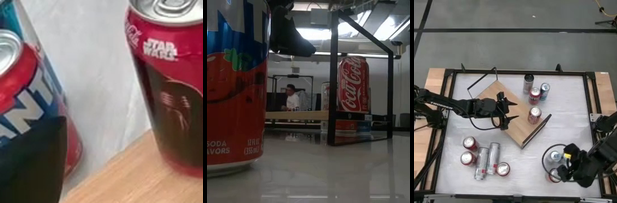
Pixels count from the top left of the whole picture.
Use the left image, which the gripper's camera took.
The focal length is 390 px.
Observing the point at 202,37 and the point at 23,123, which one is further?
the point at 23,123

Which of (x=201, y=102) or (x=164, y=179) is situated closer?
(x=201, y=102)

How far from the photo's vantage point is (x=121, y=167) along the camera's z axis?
10.52 inches

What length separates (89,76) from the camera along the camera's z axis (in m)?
0.405

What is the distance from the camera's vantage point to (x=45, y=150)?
0.288 ft

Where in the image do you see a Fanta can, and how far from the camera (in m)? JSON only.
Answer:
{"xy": [0, 95], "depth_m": 0.244}

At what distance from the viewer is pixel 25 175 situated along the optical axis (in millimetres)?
78

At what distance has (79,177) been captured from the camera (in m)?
0.325

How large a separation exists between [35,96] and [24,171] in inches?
7.30

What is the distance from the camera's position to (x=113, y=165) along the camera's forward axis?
27.1 centimetres

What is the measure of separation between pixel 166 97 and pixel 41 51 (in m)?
0.166

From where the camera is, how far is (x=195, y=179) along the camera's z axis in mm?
247

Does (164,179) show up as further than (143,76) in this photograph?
Yes

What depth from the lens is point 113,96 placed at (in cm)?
37.7

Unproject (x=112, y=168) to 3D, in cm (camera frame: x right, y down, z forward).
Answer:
(0.8, 4.5, 26.9)

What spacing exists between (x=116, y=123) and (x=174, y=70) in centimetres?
18.2

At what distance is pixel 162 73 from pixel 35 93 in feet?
0.348

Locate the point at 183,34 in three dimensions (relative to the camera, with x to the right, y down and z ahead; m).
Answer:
(0.036, -0.029, 0.165)
